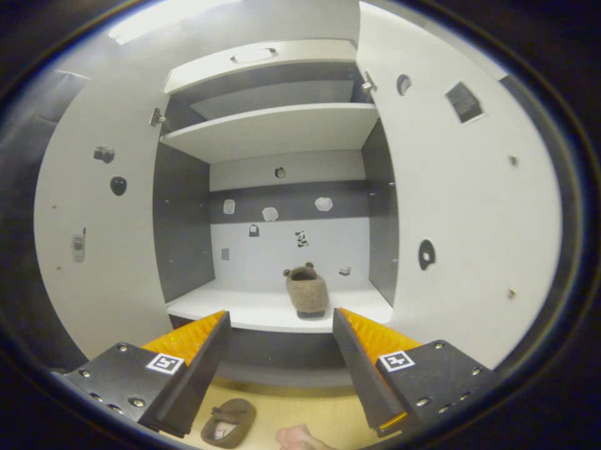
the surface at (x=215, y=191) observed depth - 62.3 centimeters
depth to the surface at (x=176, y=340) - 8.3 centimeters
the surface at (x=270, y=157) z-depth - 60.7 centimeters
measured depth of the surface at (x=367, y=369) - 7.0 centimeters
